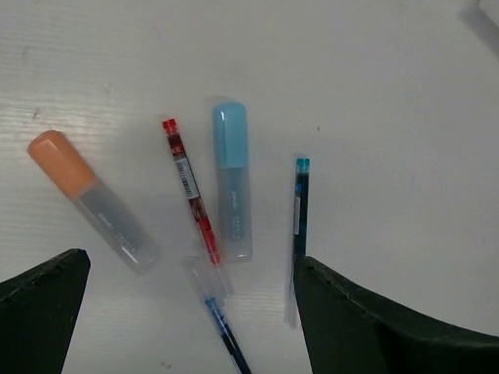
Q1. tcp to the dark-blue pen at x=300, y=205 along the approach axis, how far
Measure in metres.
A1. 0.117 metres

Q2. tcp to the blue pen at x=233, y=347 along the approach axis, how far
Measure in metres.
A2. 0.035 metres

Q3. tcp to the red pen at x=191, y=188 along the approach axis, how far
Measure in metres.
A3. 0.110 metres

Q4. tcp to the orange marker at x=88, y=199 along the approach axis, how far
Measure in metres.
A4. 0.097 metres

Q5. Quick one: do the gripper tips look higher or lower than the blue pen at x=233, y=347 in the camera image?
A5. Higher

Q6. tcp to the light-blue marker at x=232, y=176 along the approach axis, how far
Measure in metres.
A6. 0.116 metres

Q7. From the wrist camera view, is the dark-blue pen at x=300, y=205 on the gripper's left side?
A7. No

